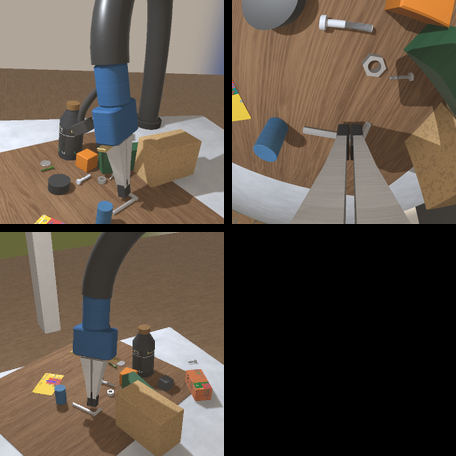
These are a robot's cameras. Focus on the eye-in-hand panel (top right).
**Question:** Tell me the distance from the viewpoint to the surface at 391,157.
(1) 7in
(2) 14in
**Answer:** 1

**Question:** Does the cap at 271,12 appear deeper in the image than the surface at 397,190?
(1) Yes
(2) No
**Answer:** 2

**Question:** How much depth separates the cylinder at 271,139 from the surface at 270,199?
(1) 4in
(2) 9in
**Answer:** 2

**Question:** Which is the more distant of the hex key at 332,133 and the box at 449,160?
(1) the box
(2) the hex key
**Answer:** 2

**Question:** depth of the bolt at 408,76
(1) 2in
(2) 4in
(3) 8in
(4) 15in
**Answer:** 2

